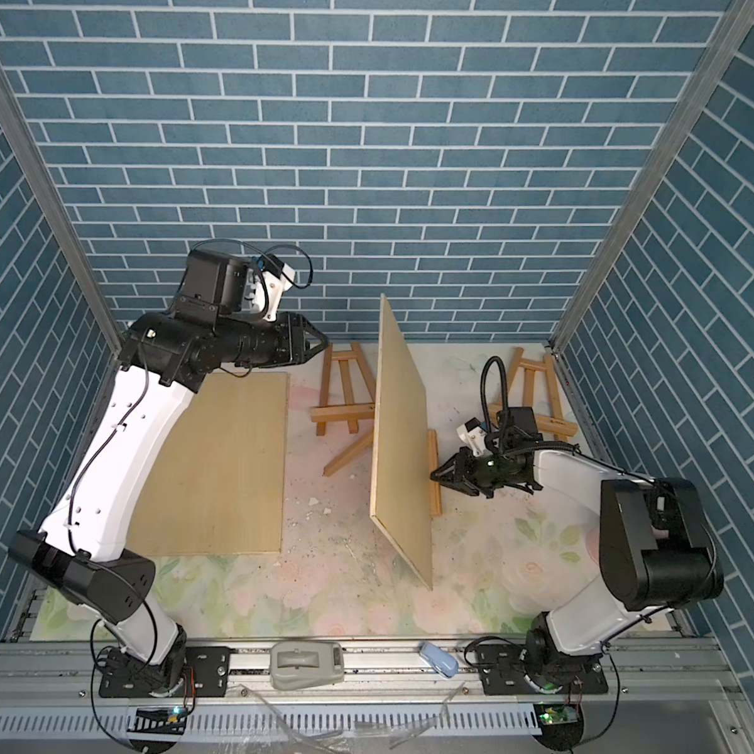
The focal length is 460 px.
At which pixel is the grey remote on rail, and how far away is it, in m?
(293, 663), 0.731 m
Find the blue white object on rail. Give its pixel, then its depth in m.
(443, 662), 0.747 m
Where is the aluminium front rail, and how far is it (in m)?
(389, 698), 0.736 m
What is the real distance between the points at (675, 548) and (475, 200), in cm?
73.4
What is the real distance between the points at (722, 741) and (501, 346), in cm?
84.8
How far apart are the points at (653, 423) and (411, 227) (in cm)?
63.3
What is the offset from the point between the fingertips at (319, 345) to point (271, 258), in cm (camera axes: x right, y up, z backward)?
-6.4, 10.9, 6.3
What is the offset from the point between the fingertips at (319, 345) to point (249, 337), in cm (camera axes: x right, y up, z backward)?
-8.5, -0.1, 11.6
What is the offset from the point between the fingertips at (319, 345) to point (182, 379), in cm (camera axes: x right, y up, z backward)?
-13.4, -5.2, 21.8
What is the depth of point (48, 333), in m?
0.963
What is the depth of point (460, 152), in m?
0.888
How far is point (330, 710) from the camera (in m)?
0.725
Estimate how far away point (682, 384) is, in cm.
84.7
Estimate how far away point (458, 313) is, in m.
1.196
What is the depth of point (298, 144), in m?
0.873
